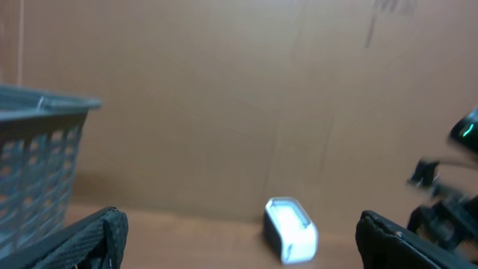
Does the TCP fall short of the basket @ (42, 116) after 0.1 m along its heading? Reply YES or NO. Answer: YES.
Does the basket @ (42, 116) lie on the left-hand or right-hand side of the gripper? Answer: Left.
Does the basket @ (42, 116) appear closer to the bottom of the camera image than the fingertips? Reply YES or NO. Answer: NO.
